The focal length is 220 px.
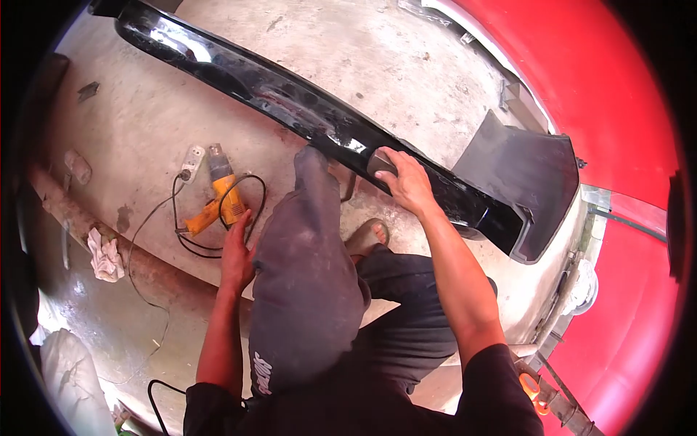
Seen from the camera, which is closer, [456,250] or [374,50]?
[456,250]

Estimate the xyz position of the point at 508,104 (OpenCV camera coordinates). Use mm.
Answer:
(809, -610, 747)

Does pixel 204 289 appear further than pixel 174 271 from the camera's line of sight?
Yes

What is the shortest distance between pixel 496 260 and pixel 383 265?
79.4 centimetres

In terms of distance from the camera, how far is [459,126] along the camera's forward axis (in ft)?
2.425

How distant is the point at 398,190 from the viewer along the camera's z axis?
1.315 ft

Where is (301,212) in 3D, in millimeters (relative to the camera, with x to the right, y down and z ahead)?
(-60, -20, 299)

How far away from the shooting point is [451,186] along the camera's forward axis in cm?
50.8

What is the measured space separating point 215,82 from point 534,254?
930 millimetres

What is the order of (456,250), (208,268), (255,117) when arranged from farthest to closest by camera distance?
(208,268)
(255,117)
(456,250)

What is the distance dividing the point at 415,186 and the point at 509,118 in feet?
3.114

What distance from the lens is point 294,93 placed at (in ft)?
1.255

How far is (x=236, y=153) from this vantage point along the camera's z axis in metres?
0.578

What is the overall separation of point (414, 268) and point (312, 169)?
1.308ft

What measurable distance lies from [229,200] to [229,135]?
0.664 feet

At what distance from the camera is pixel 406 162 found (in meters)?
0.394

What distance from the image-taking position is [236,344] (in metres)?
0.333

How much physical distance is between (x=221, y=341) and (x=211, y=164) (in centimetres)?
45.7

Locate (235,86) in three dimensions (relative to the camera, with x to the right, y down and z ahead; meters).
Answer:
(-0.228, -0.291, 0.351)

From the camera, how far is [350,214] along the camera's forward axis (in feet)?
2.363

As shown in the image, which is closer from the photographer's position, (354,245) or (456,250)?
(456,250)

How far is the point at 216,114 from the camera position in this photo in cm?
52.1

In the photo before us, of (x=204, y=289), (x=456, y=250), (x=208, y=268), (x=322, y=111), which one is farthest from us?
(x=208, y=268)
